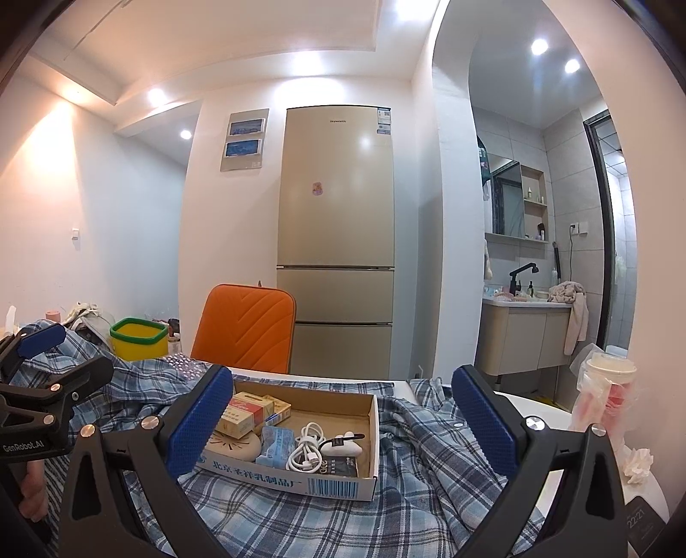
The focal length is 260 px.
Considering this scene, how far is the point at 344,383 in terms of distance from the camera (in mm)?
516

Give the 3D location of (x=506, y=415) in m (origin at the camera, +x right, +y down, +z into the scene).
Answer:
(0.053, 0.041, 0.066)

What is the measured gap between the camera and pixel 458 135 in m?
1.154

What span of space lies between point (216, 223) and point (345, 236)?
104.9 cm

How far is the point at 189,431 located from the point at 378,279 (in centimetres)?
111.0

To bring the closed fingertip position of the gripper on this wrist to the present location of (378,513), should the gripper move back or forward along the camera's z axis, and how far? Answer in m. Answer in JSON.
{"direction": "forward", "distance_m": 0.059}

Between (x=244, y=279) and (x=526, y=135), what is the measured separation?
8.346ft

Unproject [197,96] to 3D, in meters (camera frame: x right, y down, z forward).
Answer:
(-1.260, -1.671, 1.564)

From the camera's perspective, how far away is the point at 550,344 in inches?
48.16

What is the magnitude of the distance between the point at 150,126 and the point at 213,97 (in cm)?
99.1

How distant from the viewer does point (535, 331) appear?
3.978 feet

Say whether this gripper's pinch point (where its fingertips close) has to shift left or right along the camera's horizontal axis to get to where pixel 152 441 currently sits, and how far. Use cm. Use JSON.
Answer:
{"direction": "left", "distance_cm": 5.6}

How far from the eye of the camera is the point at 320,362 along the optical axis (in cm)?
118.5

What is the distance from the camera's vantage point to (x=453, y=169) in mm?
1175

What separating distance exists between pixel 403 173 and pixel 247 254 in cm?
117.6

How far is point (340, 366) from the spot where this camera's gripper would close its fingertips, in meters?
1.101

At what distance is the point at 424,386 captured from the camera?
473mm

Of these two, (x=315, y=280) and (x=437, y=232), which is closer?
(x=315, y=280)

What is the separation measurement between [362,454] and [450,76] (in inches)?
71.06

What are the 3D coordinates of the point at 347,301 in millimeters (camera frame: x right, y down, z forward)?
(22, 53, 1160)

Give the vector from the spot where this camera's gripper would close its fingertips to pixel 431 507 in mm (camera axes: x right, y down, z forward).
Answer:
(88, 182, 55)

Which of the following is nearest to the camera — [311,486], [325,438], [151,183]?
[311,486]

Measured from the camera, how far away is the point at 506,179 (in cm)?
155.5

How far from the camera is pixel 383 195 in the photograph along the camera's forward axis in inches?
44.33

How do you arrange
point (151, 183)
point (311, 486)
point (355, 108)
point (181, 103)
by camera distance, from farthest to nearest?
point (151, 183) > point (181, 103) > point (355, 108) > point (311, 486)

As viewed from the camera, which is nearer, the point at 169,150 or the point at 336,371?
the point at 336,371

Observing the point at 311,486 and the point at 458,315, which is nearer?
the point at 311,486
